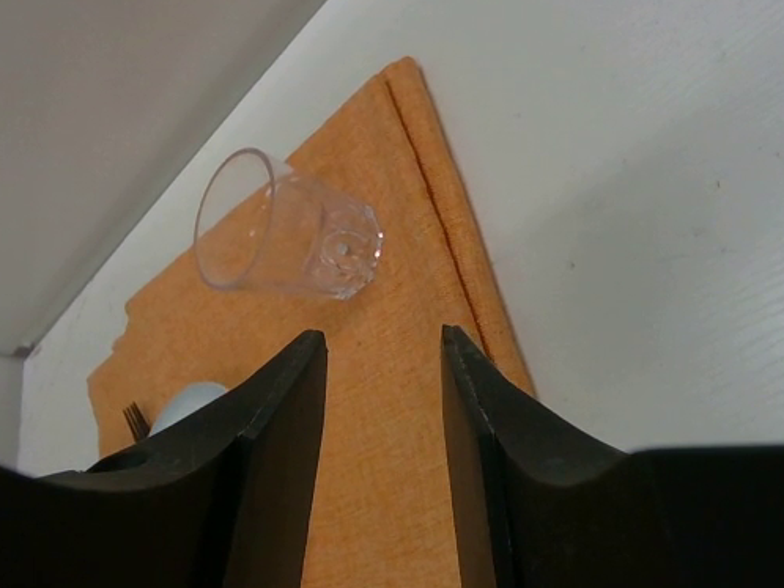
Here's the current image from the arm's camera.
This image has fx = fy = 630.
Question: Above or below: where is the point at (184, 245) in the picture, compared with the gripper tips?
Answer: Above

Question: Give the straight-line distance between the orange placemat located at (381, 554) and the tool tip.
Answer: Around 22.8 cm

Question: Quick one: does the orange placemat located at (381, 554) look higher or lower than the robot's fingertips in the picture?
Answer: Lower

